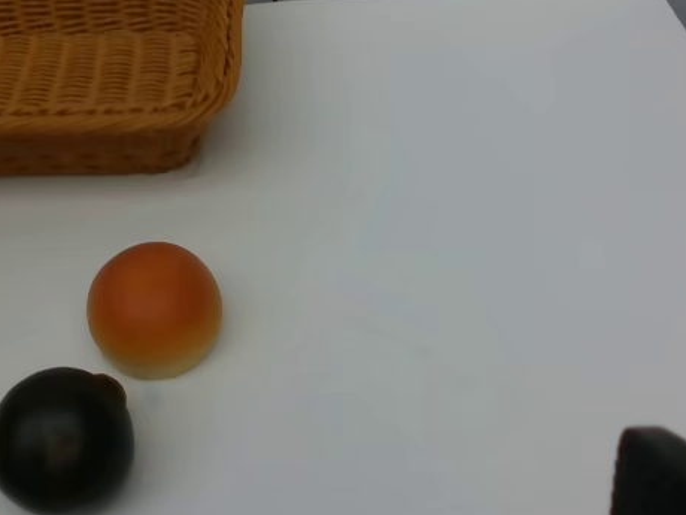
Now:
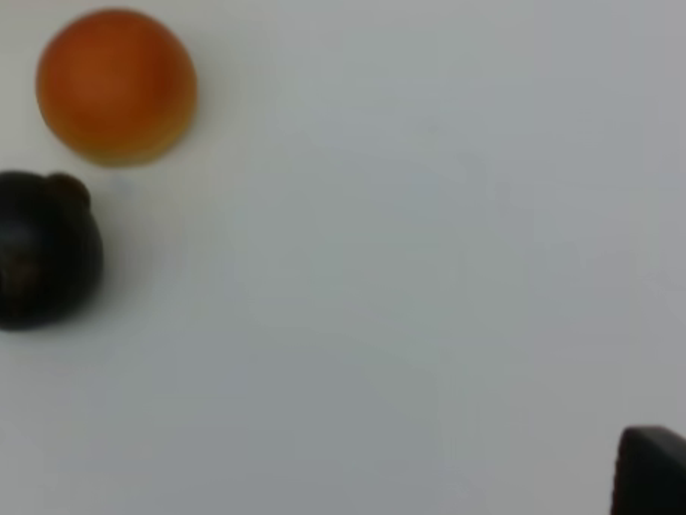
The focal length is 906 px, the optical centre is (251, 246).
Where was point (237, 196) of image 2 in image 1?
[255, 406]
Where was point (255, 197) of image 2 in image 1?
[271, 407]
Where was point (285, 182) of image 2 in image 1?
[298, 395]
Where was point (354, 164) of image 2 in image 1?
[359, 382]
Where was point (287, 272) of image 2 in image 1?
[298, 474]
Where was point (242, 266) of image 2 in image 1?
[258, 468]
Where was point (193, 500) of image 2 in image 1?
out of view
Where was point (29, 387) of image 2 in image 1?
out of view
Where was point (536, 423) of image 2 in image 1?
out of view
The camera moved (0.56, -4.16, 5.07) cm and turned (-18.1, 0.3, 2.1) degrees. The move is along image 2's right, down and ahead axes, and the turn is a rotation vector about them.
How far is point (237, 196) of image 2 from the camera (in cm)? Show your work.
Same point in image 1: (255, 406)
Lens distortion: small
Without the rotation = (255, 406) rotated by (18.1, -0.3, -2.1) degrees = (251, 117)
Disparity in y = 117 - 196 = -79 px
Pixels from centre = 117 - 246 = -129 px
Depth = (focal length * move down - pixels from centre * move ahead) / disparity = (906 * (-4.16) - (-129) * 5.07) / (-79) = (-3768.96 - (-654.03)) / (-79) = -3114.93 / (-79) = 39.4 cm
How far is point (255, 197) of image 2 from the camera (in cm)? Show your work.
Same point in image 1: (271, 407)
Lens distortion: small
Without the rotation = (271, 407) rotated by (18.1, -0.3, -2.1) degrees = (267, 118)
Disparity in y = 118 - 197 = -79 px
Pixels from centre = 118 - 246 = -128 px
Depth = (focal length * move down - pixels from centre * move ahead) / disparity = (906 * (-4.16) - (-128) * 5.07) / (-79) = (-3768.96 - (-648.96)) / (-79) = -3120 / (-79) = 39.5 cm
